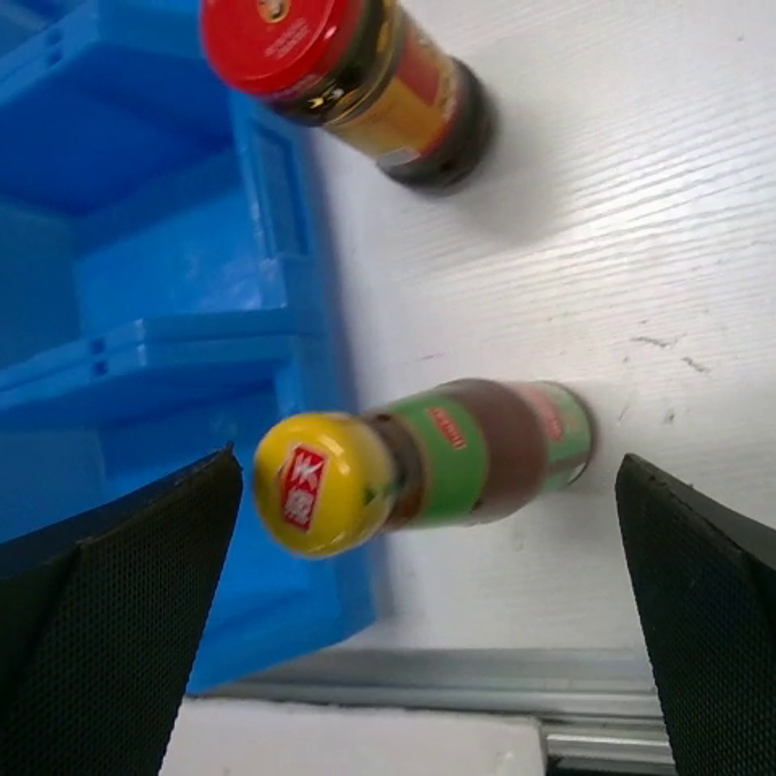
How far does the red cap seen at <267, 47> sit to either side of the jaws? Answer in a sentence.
The horizontal offset in the image from the tool tip to the red cap seen at <267, 47> is 0.058 m to the left.
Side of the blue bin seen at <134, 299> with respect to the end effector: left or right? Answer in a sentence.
To center on the blue bin seen at <134, 299>, the arm must translate left.
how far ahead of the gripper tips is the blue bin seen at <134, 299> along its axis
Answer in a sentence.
Moving straight along its axis, the tool tip reaches the level of the blue bin seen at <134, 299> after 0.241 m.
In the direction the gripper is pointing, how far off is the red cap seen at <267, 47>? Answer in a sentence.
In the pointing direction, the distance still to close between the jaws and the red cap seen at <267, 47> is 0.145 m.
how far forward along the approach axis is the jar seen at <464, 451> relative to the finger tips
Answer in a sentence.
The fingertips would come level with the jar seen at <464, 451> after a forward move of 0.026 m.
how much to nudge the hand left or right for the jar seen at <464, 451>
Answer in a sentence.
With respect to the gripper tips, the lateral displacement of the jar seen at <464, 451> is 0.010 m to the right.
